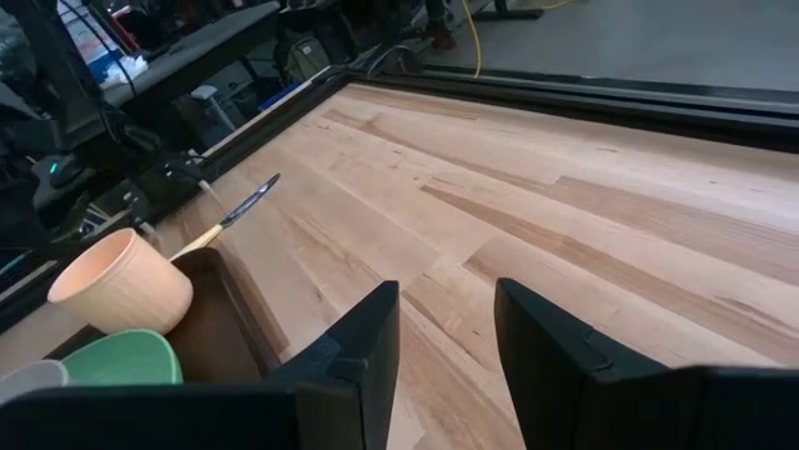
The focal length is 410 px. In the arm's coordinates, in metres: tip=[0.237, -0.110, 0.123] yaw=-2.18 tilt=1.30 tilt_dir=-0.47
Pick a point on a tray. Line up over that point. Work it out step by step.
Tray: pixel (225, 331)
Where the gripper would land: below the picture
Error right in the picture ≈ -0.252 m
Error up in the picture ≈ 0.152 m
Picture right, in the arm's axes = (cos(yaw), sin(yaw)) = (cos(-2.18), sin(-2.18)) = (-0.572, -0.820)
Picture up, in the arm's axes = (-sin(yaw), cos(yaw)) = (0.820, -0.572)
Move = error right × picture right + error up × picture up = -0.252 × (-0.572, -0.820) + 0.152 × (0.820, -0.572) = (0.269, 0.120) m
New position = tip + move = (0.237, -0.110) + (0.269, 0.120) = (0.506, 0.010) m
Distance to move = √(0.269² + 0.120²) = 0.295 m
Lined up already (within 0.02 m)? 0.295 ≥ 0.02, so no
